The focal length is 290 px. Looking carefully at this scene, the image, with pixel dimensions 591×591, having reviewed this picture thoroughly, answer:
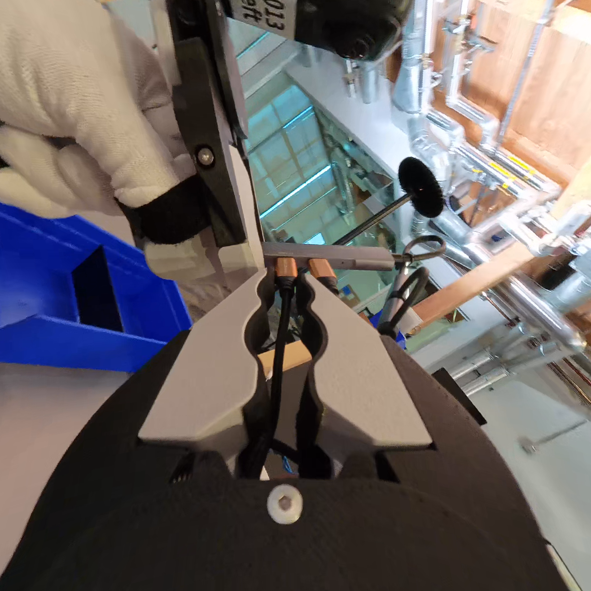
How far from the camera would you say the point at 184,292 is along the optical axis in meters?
2.652

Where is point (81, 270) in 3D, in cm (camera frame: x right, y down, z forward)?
(-35.9, -3.9, 47.3)

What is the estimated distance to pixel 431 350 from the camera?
12.169 feet

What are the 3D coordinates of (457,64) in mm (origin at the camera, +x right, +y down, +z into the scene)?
(1352, -1932, 2581)

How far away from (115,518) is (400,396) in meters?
0.064

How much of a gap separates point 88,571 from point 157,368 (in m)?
0.044

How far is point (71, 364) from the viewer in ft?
1.221

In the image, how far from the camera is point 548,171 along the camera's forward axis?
9.217 ft

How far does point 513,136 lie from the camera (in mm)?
2987

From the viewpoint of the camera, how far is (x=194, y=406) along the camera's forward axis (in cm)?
6.8

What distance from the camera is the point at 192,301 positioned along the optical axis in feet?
8.897

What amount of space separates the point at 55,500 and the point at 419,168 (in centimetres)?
195.5

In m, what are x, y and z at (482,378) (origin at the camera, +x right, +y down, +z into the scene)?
(2.388, 1.084, 3.803)

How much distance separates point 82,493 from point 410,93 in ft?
12.207

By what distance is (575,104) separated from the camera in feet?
7.862

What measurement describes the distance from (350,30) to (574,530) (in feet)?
16.471

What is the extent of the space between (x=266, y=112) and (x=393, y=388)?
594.2 centimetres

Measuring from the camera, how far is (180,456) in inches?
2.30
